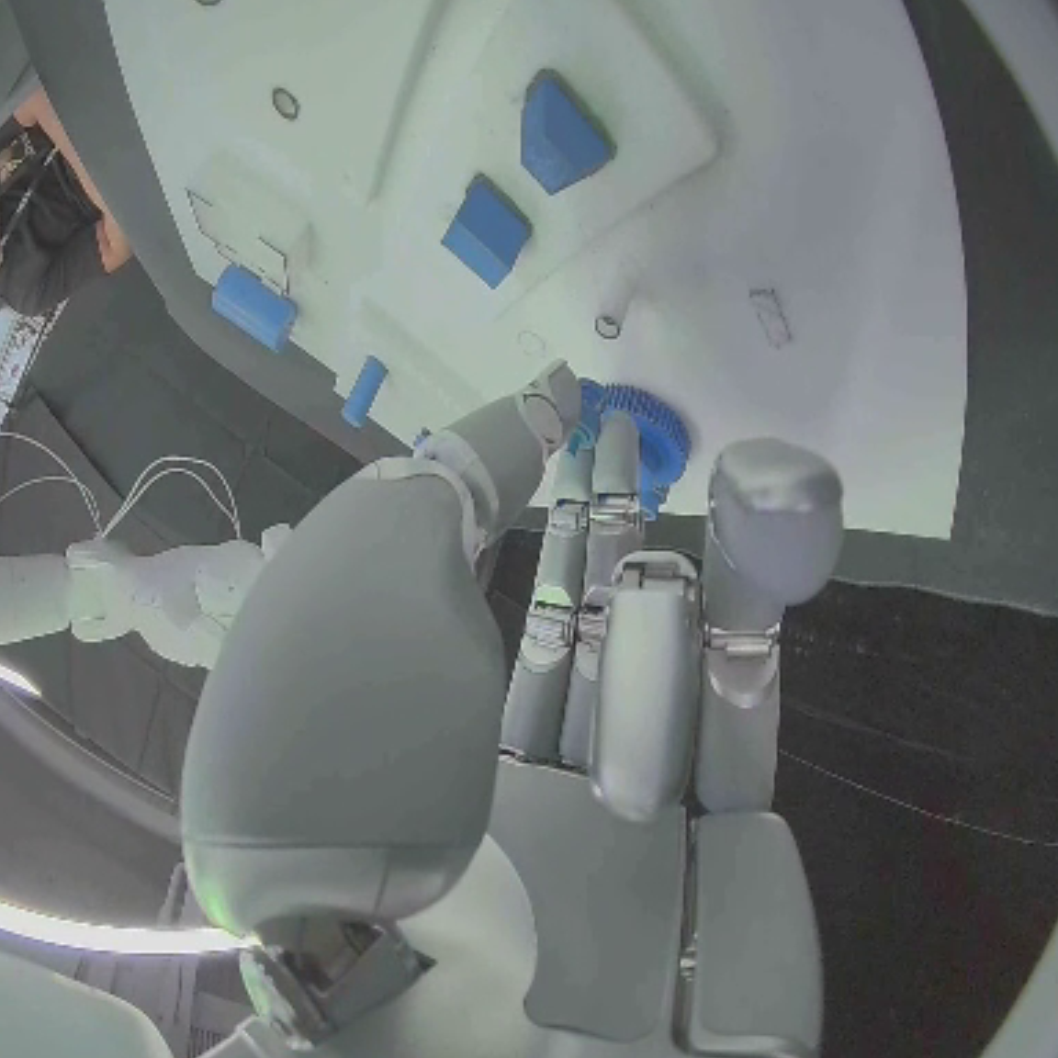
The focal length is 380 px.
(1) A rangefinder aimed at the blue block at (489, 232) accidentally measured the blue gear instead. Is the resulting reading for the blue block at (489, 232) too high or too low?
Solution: Too high
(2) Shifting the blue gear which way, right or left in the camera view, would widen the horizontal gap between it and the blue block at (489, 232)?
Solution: Right
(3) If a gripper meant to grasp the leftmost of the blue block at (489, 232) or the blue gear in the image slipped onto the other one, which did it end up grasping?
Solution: The blue gear
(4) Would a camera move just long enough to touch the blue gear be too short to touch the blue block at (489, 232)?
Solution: No
